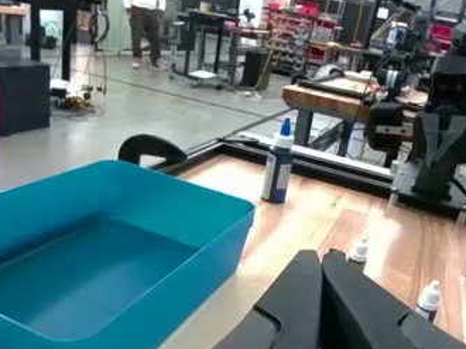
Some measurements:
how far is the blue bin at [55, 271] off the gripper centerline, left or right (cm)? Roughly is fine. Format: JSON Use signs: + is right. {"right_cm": -22}
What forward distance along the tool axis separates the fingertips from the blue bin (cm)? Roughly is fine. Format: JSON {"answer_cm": 26}
